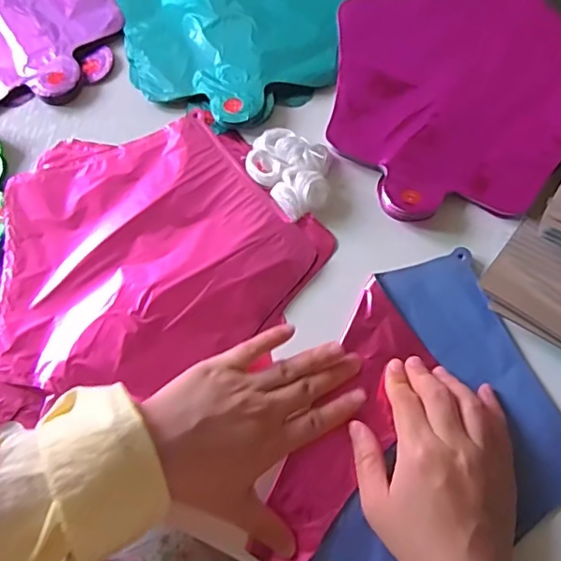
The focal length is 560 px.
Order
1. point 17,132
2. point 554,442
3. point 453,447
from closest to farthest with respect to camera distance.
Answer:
1. point 453,447
2. point 554,442
3. point 17,132

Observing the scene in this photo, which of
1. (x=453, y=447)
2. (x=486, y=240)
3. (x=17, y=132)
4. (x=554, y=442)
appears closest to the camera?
(x=453, y=447)

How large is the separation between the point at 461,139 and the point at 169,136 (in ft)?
0.768

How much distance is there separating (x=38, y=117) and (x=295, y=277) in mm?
271

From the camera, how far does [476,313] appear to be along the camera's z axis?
0.393 m

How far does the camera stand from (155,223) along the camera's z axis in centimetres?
43.2

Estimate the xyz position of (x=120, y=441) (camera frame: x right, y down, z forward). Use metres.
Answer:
(-0.083, 0.083, 0.287)

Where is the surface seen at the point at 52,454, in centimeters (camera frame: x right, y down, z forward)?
(-11.7, 8.9, 28.5)

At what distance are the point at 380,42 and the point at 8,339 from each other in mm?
386

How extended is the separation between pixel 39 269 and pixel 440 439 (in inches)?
12.16

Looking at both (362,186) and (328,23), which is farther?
(328,23)

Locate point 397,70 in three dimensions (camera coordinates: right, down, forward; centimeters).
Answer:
(9.8, -17.7, 47.3)

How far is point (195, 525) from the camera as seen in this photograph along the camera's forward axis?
476 millimetres

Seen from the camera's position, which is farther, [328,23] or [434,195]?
[328,23]

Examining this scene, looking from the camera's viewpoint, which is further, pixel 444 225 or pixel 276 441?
pixel 444 225

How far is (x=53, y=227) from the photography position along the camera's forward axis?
436mm

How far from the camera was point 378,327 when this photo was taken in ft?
1.299

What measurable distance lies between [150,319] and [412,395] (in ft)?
0.613

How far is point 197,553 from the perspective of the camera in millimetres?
478

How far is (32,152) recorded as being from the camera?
0.468 meters

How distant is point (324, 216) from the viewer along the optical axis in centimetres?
43.1

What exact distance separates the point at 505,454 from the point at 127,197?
326 millimetres

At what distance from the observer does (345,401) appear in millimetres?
370
